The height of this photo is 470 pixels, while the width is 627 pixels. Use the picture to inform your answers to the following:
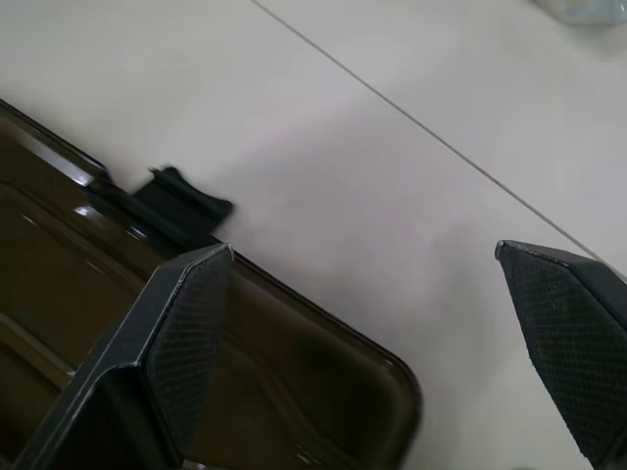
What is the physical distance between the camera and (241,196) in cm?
14.7

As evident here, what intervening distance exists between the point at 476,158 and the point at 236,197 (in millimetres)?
108

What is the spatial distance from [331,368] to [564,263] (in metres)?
0.069

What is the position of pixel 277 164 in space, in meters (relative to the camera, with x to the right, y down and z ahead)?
(-0.013, -0.029, 0.158)

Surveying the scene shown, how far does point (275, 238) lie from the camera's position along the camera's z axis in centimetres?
14.0

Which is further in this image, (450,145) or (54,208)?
(450,145)

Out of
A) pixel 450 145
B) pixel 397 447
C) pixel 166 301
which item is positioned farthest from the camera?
pixel 450 145

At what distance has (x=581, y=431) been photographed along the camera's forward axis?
6.9 cm

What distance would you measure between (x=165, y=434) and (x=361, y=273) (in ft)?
0.287

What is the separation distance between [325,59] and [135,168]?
11.0 centimetres

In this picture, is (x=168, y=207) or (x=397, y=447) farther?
(x=168, y=207)

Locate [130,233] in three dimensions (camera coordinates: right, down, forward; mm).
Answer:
(-62, -1, 133)

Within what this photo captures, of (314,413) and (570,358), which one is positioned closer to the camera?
(570,358)

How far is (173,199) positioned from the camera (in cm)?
14.2

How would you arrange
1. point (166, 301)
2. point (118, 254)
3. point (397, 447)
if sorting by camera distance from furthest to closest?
point (118, 254), point (397, 447), point (166, 301)

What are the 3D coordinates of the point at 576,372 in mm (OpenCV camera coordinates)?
(49, 25, 70)

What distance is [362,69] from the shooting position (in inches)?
7.72

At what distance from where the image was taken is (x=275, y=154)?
0.161 m

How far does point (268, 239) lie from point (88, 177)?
7.0cm

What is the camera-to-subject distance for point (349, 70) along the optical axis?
194 mm

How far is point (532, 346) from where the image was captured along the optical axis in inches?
3.36

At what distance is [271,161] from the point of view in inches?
6.25
